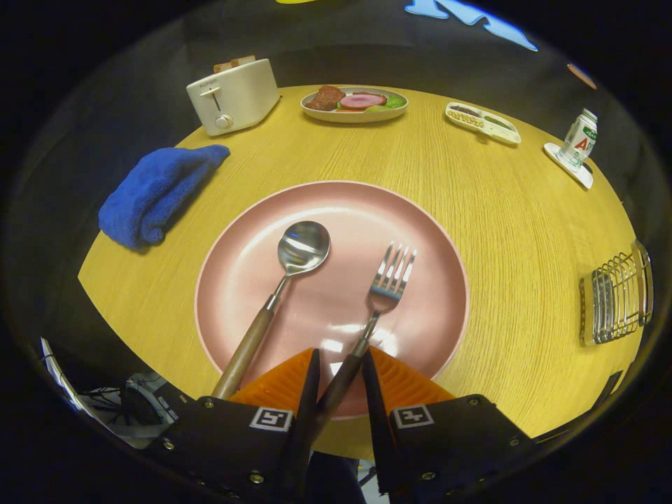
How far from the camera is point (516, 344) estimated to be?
0.129 m

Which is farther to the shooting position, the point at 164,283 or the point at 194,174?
the point at 194,174

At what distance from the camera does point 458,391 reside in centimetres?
11.8

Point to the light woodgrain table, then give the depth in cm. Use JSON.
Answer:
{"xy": [504, 231], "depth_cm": 19.0}

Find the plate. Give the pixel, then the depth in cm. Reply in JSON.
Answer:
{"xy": [336, 210], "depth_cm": 20.3}

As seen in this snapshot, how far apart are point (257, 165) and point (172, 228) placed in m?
0.145

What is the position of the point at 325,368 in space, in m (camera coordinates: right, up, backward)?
(-0.007, -0.091, -0.137)

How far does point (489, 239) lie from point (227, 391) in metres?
0.257

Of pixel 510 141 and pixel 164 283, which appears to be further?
pixel 510 141

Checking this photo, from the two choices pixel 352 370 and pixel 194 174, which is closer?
pixel 352 370

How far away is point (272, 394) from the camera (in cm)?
8.1

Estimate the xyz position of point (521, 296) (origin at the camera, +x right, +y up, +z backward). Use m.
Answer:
(0.164, -0.043, -0.151)

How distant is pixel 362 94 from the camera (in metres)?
0.353

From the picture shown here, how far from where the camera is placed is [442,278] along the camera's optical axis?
0.152 metres

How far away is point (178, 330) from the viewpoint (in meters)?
0.163

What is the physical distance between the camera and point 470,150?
273mm

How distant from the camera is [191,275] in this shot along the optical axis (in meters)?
0.194

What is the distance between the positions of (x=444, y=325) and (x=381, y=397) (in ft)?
0.255

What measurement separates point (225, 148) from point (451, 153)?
0.332 m
